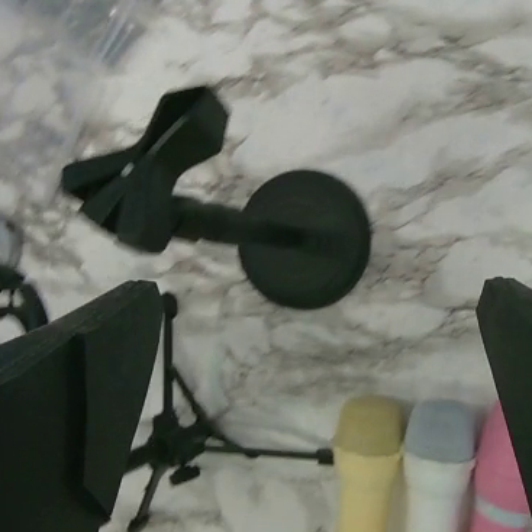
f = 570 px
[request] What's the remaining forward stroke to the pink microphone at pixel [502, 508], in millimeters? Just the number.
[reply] 5
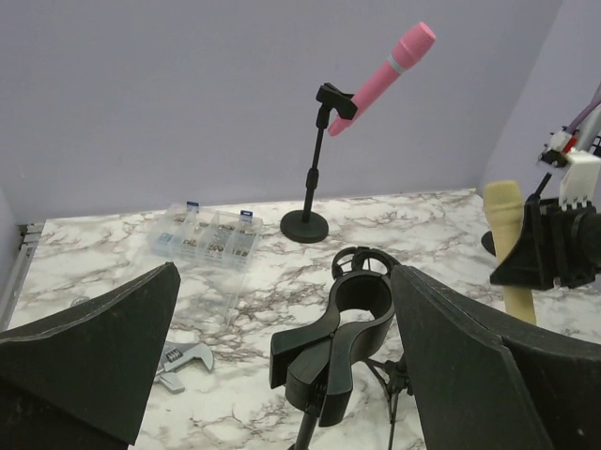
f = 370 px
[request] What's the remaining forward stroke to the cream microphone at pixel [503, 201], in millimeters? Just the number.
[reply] 234
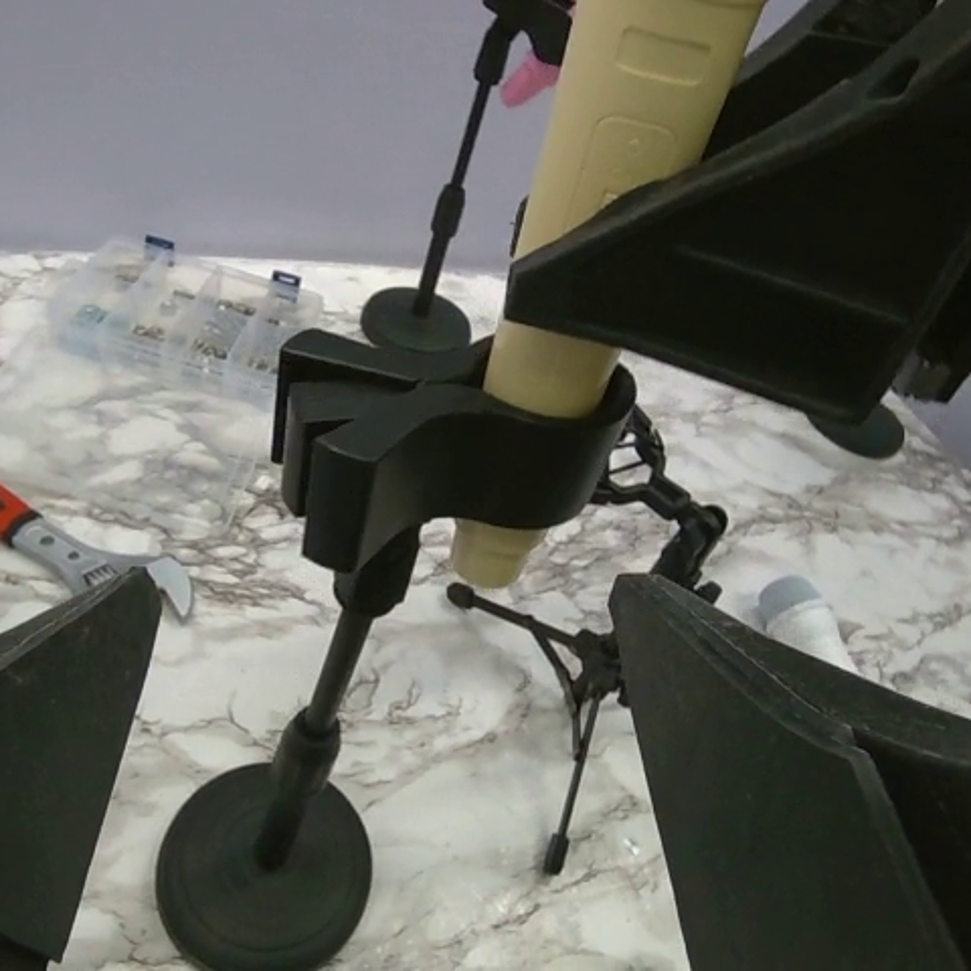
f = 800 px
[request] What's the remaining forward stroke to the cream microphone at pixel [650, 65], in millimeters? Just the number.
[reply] 81
